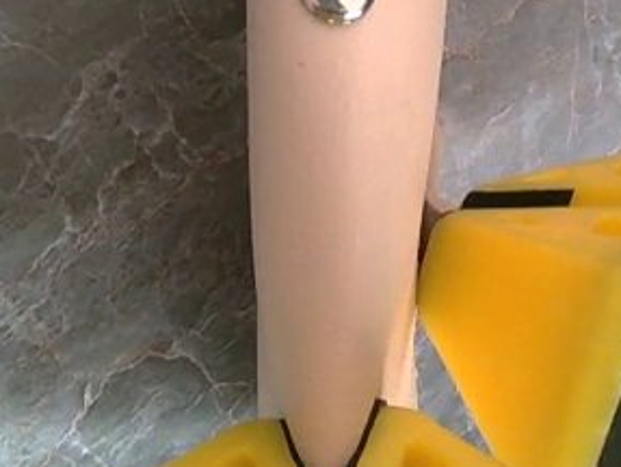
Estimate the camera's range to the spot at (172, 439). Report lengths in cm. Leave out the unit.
14.6
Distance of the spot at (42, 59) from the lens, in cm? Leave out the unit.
10.9
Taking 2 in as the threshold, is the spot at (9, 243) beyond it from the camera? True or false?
true
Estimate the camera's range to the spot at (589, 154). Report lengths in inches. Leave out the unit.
8.4
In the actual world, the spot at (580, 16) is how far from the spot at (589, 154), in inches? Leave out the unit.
1.5
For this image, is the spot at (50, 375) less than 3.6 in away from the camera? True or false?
false
